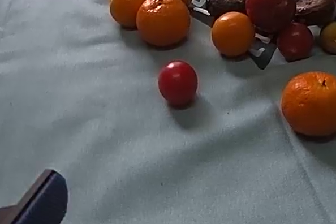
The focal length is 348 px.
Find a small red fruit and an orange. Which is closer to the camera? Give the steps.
Small red fruit: pixel (177, 82), depth ≈ 23.3 cm
Orange: pixel (316, 104), depth ≈ 20.1 cm
Depths: 20.1 < 23.3
Closer: orange
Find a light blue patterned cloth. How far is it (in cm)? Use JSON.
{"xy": [95, 143], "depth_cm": 21.8}
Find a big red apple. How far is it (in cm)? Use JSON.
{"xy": [270, 6], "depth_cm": 25.6}
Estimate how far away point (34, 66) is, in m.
0.281
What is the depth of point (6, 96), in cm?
25.3
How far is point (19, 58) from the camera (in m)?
0.290
